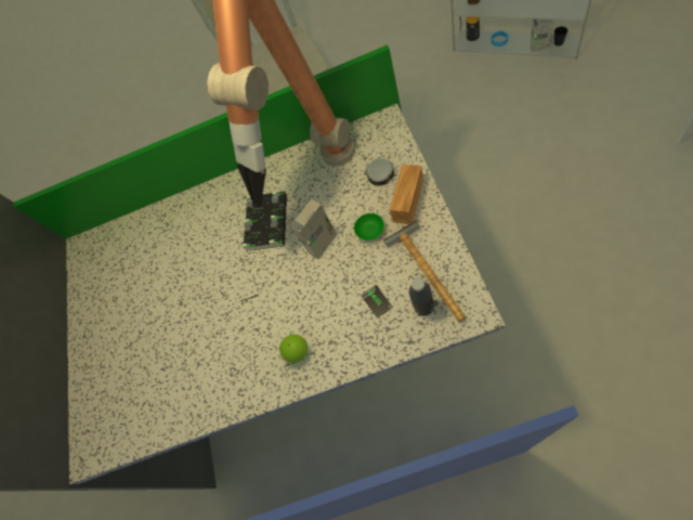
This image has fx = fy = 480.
Question: depth from camera for the hammer at (425,267)
Answer: ~4.3 feet

Question: What's the depth to the card at (376,301)?
Answer: ~4.4 feet

Question: How far from the camera would you say the bowl at (368,226) is?
Answer: ~4.7 feet

